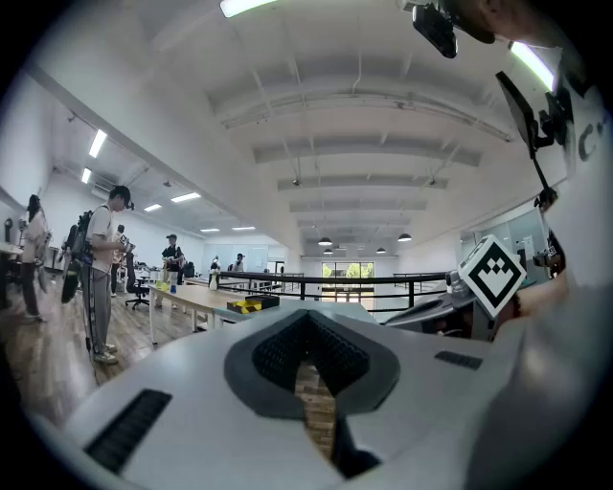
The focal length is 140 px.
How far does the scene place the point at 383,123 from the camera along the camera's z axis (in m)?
2.046

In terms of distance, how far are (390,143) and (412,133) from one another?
0.509 metres

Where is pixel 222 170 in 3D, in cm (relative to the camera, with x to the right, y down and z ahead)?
(-140.2, -120.9, 209.1)

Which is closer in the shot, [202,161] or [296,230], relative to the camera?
[202,161]

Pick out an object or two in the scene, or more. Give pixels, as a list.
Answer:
- box [251,304]

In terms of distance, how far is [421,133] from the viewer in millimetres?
2047

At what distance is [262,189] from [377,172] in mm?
3201

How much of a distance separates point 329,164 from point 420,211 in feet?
13.937

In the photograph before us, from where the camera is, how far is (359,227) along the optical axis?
639.2 cm

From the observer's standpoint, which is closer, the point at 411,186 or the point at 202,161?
the point at 202,161

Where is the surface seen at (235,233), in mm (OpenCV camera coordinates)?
(-3006, -365, 5757)

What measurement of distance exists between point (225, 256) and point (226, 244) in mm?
536

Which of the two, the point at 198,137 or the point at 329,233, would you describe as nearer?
the point at 198,137

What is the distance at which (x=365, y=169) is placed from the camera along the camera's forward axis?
356.3cm

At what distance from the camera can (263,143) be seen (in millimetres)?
2632

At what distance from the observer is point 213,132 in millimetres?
1699

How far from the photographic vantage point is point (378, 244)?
6.232 metres

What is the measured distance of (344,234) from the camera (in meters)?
6.421
